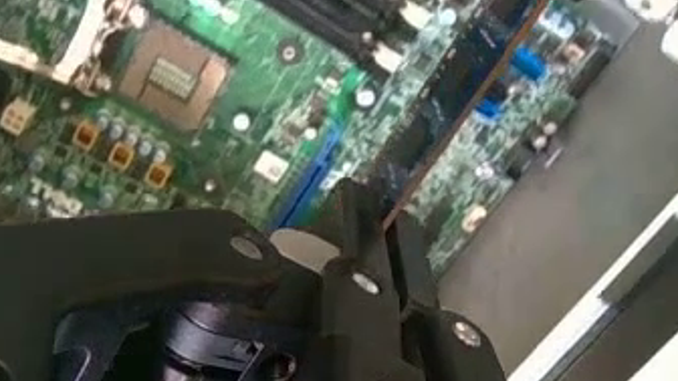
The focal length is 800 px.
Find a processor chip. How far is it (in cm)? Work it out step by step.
Position in the image: (174, 75)
Edges: (134, 53), (214, 100)
Size in pixels = sqrt((214 - 134)**2 + (100 - 53)**2) = 93 px
True size ~ 4.0 cm
Distance = focal length * true size / size in pixels = 800 * 4.0 / 93 = 34.4 cm
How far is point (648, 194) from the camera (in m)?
0.274
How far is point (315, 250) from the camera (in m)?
0.134
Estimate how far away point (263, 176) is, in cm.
38.0
